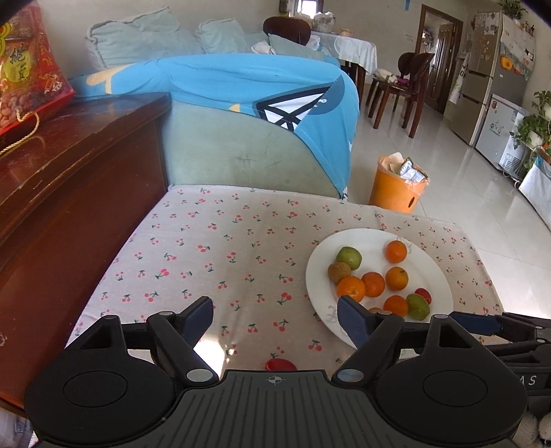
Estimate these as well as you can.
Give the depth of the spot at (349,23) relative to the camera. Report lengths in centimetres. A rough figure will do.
303 centimetres
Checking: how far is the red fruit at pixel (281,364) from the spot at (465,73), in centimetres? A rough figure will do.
375 centimetres
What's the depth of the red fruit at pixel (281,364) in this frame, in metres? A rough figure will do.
0.22 metres
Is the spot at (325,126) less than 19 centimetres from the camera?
No
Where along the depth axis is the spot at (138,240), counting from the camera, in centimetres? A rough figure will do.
33 centimetres
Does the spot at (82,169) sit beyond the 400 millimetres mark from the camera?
No
